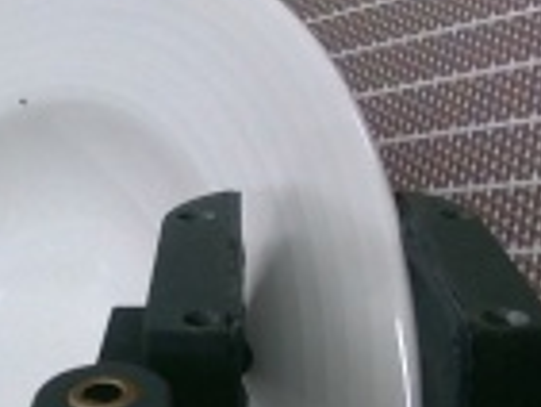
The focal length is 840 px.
Q: does the plate at (13, 232) exceed 30 cm in distance from the camera
A: Nope
Q: Need the farther of pixel (55, 201) and pixel (186, 236) from the camera. Use a full sentence.
A: Between pixel (55, 201) and pixel (186, 236), the one lying at greater depth is pixel (55, 201).
Q: How much is the distance from the plate at (13, 232) to pixel (186, 236)? A rough figure will do. Use a full sentence.
A: Between the plate at (13, 232) and pixel (186, 236), the distance is 11 cm.
Q: What's the z-distance of pixel (9, 393) from the camera? A rough figure will do. Use a full sentence.
A: Pixel (9, 393) appears at a camera distance of 17 cm.
Q: How long would a straight line from pixel (9, 393) to pixel (109, 236) be? A rough figure will do. Use a full sentence.
A: The segment joining pixel (9, 393) and pixel (109, 236) has a length of 4 cm.
Q: Could you tell me how far apart pixel (124, 74) and pixel (44, 105) really are? A rough figure will do. Use a full sentence.
A: The estimated distance from pixel (44, 105) to pixel (124, 74) is 3 cm.
Q: If I'm looking through this camera, how far away is pixel (235, 78)? A rough figure will do. Use a full sentence.
A: From the lens, pixel (235, 78) is about 11 cm away.
